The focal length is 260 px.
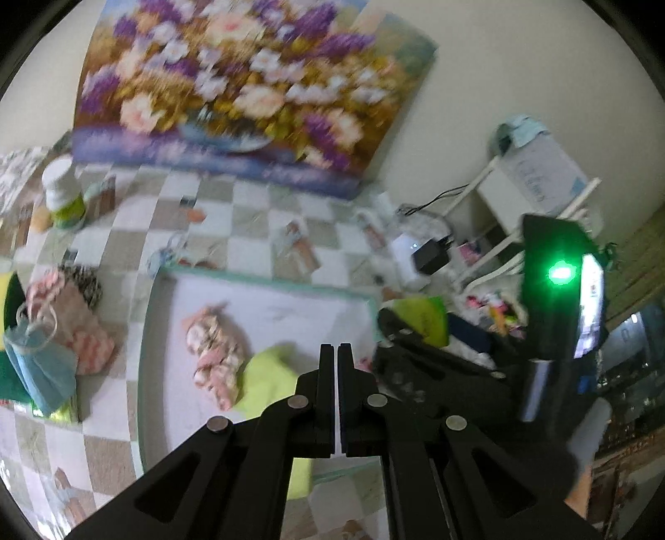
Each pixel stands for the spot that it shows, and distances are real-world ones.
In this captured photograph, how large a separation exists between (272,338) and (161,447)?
18.7 cm

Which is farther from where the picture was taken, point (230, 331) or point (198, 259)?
point (198, 259)

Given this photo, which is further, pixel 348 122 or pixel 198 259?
pixel 348 122

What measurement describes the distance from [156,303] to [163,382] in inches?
3.63

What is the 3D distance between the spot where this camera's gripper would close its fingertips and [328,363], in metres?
0.03

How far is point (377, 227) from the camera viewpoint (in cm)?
52.1

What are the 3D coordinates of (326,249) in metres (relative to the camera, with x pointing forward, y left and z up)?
(0.417, 0.008, 0.059)

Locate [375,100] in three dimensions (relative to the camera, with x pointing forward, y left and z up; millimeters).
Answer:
(363, -79, 330)

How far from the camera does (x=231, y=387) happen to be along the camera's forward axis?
225mm

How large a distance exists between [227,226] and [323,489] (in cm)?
37.4

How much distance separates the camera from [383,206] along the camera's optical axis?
577 millimetres

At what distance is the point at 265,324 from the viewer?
11.91 inches

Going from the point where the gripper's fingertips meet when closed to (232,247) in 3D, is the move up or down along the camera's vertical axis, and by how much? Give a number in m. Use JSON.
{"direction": "up", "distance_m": 0.088}

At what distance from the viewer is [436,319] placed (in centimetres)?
20.1

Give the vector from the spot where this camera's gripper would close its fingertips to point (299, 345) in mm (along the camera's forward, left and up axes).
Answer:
(180, 39, -40)

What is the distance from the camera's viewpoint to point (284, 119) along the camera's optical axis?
1.166 feet

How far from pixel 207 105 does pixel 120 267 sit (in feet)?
0.90

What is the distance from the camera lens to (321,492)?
22.4 centimetres

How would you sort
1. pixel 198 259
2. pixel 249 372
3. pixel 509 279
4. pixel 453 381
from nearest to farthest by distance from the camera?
pixel 453 381 → pixel 249 372 → pixel 198 259 → pixel 509 279

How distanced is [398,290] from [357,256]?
99 millimetres

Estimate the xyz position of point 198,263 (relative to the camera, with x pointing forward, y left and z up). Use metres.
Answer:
(0.299, 0.173, 0.028)

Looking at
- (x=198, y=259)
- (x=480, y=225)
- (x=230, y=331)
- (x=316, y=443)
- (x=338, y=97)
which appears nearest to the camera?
(x=316, y=443)

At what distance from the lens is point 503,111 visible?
41.6 centimetres

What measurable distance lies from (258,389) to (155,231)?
0.825 feet

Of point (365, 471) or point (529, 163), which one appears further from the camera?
point (529, 163)

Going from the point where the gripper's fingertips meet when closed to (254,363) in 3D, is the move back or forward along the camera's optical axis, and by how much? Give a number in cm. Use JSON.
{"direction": "forward", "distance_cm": 12.9}

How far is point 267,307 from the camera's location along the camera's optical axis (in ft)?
1.03
